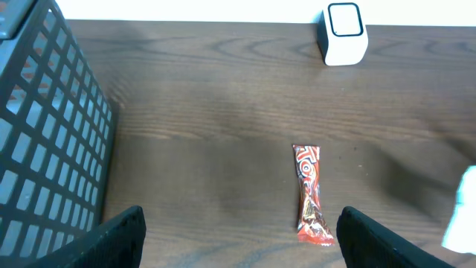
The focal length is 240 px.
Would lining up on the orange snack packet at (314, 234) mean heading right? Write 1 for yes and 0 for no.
1
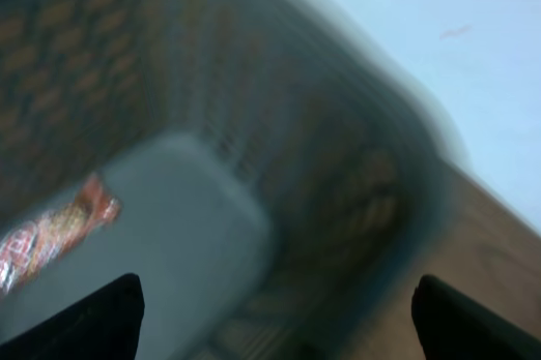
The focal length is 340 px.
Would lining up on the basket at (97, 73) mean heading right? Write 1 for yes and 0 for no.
0
